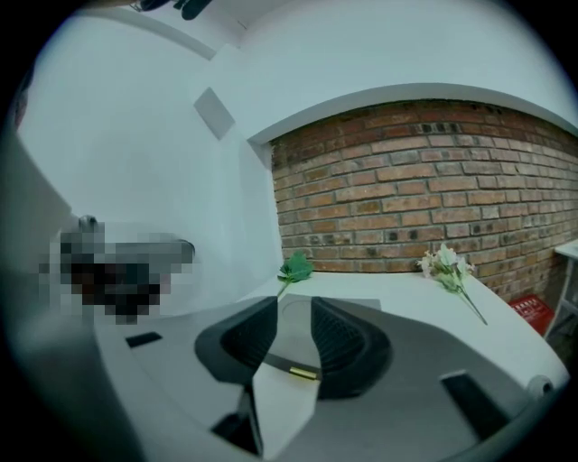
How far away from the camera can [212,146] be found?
546 millimetres

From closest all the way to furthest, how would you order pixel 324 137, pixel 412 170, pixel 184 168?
pixel 412 170 → pixel 184 168 → pixel 324 137

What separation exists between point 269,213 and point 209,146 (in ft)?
1.457

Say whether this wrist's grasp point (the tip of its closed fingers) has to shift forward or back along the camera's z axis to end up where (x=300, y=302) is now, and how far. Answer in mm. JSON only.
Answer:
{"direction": "forward", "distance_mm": 200}

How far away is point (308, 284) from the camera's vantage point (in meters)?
0.491

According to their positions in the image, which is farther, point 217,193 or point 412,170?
point 217,193

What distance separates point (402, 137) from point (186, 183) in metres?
0.871

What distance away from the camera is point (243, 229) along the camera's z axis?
52.3 cm

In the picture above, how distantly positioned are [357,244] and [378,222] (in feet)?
0.401

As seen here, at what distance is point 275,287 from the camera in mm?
509

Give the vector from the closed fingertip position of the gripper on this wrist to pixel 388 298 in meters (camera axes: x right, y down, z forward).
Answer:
(0.278, 0.144, 0.212)

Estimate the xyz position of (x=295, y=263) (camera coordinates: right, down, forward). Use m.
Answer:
(0.008, 0.136, 0.536)

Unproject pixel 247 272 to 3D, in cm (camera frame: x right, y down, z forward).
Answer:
(-18.6, 17.3, 52.2)

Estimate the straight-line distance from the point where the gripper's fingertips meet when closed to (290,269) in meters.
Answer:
0.432

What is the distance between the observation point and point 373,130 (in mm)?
434

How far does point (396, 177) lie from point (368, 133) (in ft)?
0.697

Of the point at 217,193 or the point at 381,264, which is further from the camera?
the point at 217,193

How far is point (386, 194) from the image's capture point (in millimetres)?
448

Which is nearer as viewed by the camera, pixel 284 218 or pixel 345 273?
pixel 345 273

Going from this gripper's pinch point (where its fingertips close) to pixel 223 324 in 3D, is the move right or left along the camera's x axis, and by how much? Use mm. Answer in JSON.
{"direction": "left", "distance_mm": 29}

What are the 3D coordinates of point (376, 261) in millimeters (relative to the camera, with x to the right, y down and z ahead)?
(324, 126, 483)

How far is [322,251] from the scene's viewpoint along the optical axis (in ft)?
1.925

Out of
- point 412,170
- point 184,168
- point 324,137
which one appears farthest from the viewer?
point 324,137

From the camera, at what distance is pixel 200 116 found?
472 mm

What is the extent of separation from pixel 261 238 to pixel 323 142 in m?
0.516

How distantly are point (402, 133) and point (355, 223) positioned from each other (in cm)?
41.9

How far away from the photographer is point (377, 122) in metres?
0.420
